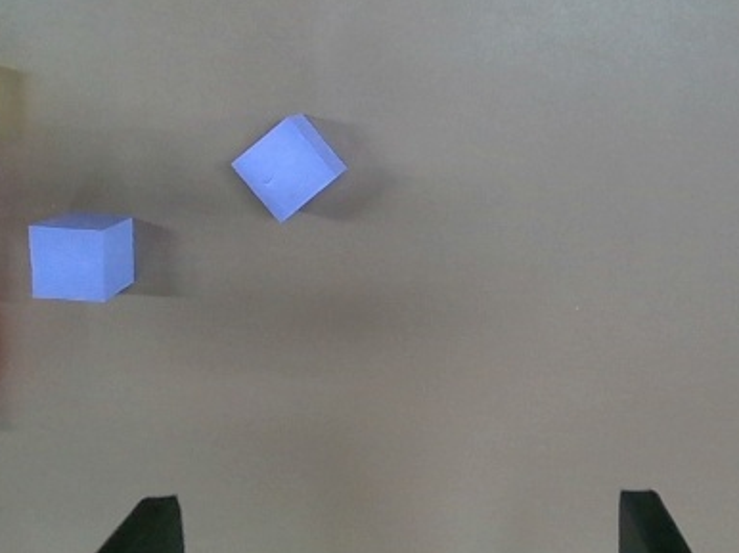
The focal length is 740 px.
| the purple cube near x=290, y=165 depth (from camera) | 57.7 centimetres |
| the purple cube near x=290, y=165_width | 7.0 centimetres |
